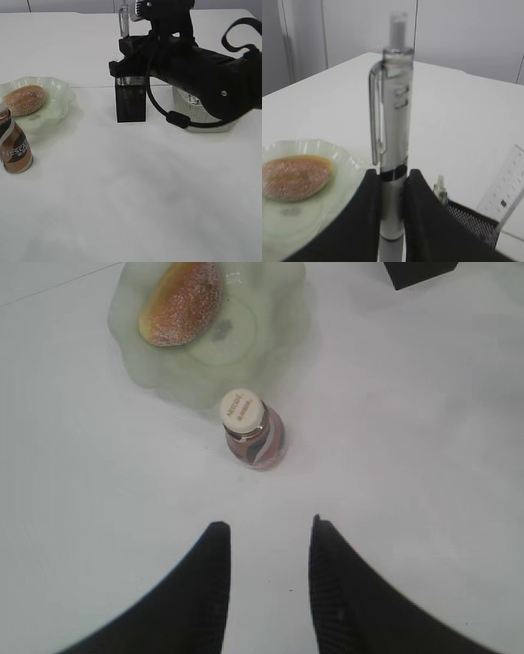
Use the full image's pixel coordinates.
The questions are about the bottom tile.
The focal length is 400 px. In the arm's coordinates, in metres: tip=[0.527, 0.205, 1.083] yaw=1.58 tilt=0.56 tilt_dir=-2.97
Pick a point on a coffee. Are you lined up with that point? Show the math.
Coffee: pixel (255, 430)
Going straight down, the gripper lands at: (293, 527)
Offset right in the picture: about -0.026 m
Offset up in the picture: about 0.075 m
Picture right, in the arm's axes = (cos(yaw), sin(yaw)) = (cos(1.58), sin(1.58)) = (-0.009, 1.000)
Picture up, in the arm's axes = (-sin(yaw), cos(yaw)) = (-1.000, -0.009)
Move = offset right * picture right + offset up * picture up = -0.026 * (-0.009, 1.000) + 0.075 * (-1.000, -0.009) = (-0.075, -0.027) m
Target = tip + move = (0.527, 0.205) + (-0.075, -0.027) = (0.452, 0.178) m
Distance to move = sqrt((-0.075)^2 + (-0.027)^2) = 0.080 m
Lined up (within 0.02 m)? 0.080 >= 0.02, so no
